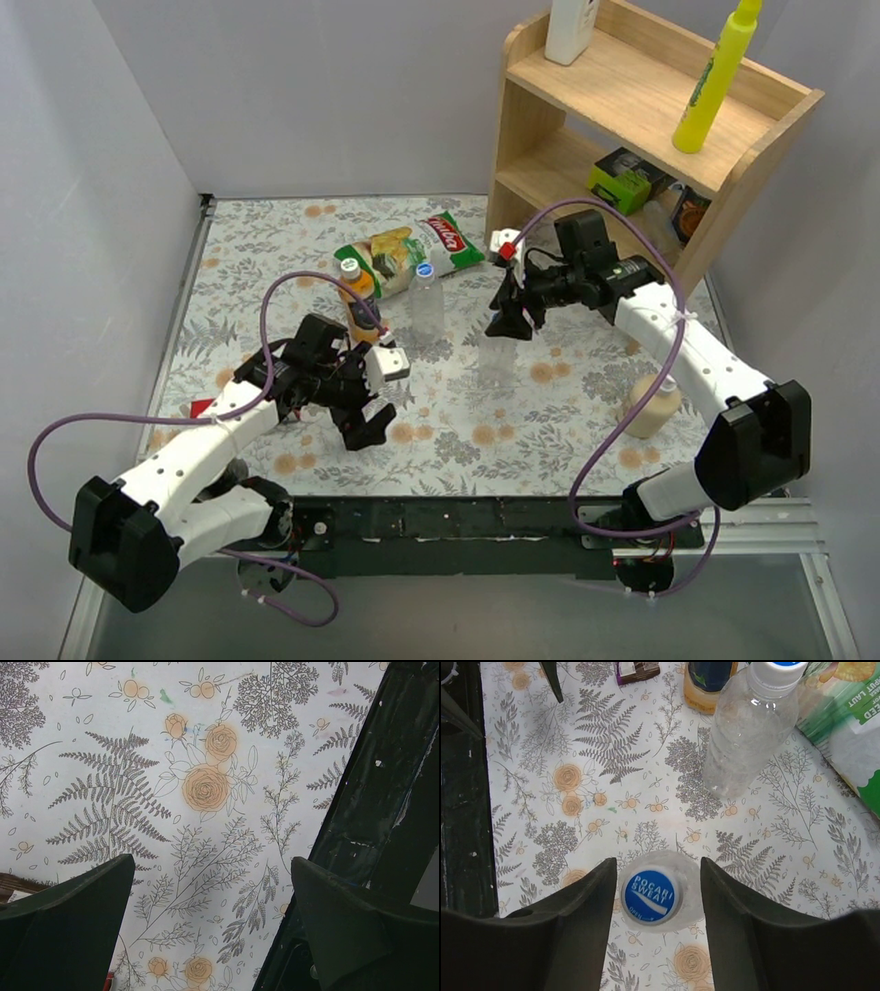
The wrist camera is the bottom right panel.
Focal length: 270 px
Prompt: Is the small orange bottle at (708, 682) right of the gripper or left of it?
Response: Right, I think.

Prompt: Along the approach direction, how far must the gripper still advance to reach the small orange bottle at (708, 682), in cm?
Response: 25 centimeters or so.

